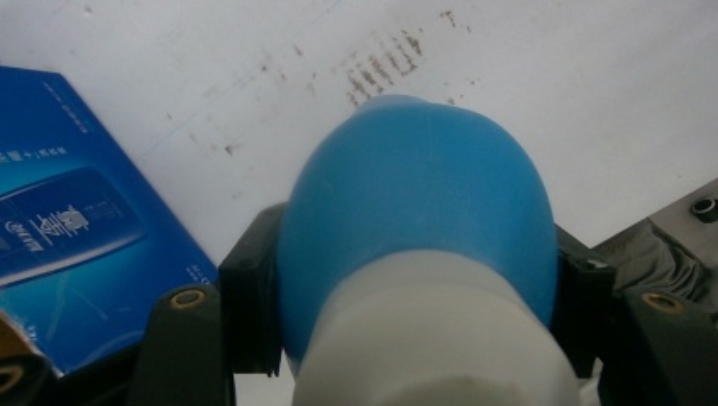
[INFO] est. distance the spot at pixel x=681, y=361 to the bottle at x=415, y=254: 0.043 meters
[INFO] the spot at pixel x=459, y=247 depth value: 0.071 meters
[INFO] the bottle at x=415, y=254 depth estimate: 0.067 meters
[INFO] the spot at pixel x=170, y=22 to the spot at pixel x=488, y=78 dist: 0.266 meters
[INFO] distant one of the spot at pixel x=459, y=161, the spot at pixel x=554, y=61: the spot at pixel x=554, y=61
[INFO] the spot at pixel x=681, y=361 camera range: 0.055 meters
